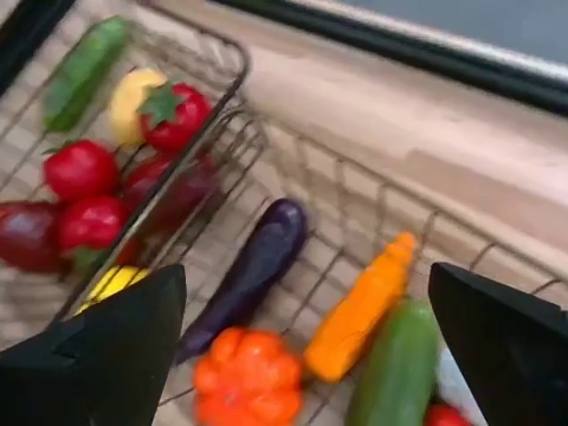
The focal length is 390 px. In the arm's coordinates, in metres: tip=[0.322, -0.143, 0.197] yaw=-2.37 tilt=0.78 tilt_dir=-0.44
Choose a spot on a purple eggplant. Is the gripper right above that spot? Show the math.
Purple eggplant: at (252, 266)
Where the gripper would land: (374, 327)
Error right in the picture ≈ -0.090 m
Error up in the picture ≈ 0.048 m
Picture right, in the arm's axes = (cos(yaw), sin(yaw)) = (cos(-2.37), sin(-2.37)) = (-0.717, -0.697)
Picture up, in the arm's axes = (-sin(yaw), cos(yaw)) = (0.697, -0.717)
Move = error right × picture right + error up × picture up = -0.090 × (-0.717, -0.697) + 0.048 × (0.697, -0.717) = (0.098, 0.028) m
New position = tip + move = (0.322, -0.143) + (0.098, 0.028) = (0.420, -0.115) m
Length of the move = √(0.098² + 0.028²) = 0.102 m
Lined up (within 0.02 m)? 0.102 ≥ 0.02, so no
